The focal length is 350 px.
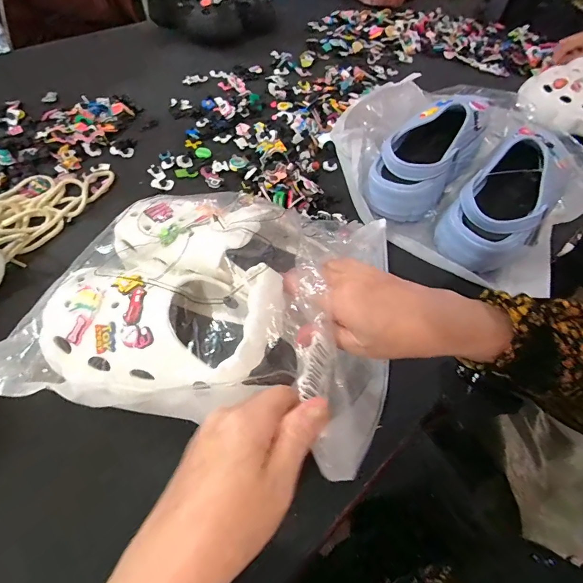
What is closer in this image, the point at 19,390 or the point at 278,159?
the point at 19,390

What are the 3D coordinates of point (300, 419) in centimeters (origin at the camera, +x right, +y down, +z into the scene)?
(0.5, 7.4, 21.2)

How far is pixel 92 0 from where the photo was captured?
3.595 ft

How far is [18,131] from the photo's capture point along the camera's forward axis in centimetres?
53.2

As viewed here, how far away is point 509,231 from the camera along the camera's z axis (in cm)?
41.9

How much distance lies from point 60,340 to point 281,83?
630mm

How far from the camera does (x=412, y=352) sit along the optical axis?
279 millimetres

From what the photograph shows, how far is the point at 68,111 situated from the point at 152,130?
0.14 metres

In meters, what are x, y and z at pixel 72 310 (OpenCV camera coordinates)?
(-0.193, 0.016, 0.309)

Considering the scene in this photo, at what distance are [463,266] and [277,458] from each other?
0.36 meters

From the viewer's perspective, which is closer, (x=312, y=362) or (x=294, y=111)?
(x=312, y=362)

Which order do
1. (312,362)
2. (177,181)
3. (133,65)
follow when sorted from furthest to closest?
1. (133,65)
2. (177,181)
3. (312,362)

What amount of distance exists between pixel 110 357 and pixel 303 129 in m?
0.48

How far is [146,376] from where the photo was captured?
11.62 inches

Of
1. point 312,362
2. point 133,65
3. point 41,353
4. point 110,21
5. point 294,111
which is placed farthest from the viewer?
point 110,21

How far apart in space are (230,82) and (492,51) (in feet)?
2.26

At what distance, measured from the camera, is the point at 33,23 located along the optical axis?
3.378 feet

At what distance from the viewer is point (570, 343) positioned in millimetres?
287

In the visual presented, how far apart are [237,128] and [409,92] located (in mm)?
301

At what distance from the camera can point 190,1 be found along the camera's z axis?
2.385 feet

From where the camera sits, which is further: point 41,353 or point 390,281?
point 41,353

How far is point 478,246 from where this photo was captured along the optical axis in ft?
1.40

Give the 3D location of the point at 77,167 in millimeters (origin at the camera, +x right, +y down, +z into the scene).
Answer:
(-321, -187, 513)
